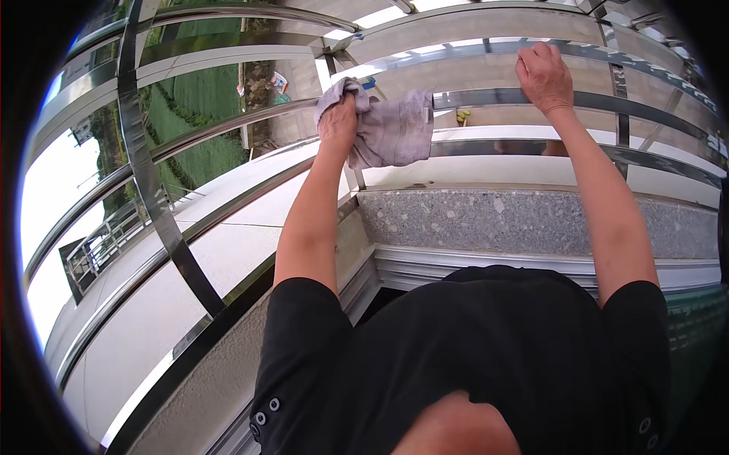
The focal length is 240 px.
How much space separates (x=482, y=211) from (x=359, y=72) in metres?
0.395

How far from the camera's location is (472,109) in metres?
4.373

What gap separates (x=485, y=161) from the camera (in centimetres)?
57.8

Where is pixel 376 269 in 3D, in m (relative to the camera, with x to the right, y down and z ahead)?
(-0.009, 0.099, 0.591)

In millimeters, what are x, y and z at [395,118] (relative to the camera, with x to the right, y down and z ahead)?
(30, -220, 424)

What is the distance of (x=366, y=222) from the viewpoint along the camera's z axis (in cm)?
56.2

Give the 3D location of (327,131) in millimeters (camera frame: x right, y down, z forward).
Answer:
(-98, -185, 406)

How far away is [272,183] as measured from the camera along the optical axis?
0.346m

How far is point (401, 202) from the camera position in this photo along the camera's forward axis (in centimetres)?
49.2

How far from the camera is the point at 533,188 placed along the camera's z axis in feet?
1.158

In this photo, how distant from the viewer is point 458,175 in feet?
1.995

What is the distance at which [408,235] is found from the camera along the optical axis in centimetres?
52.6

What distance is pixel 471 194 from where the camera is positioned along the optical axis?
0.415 metres
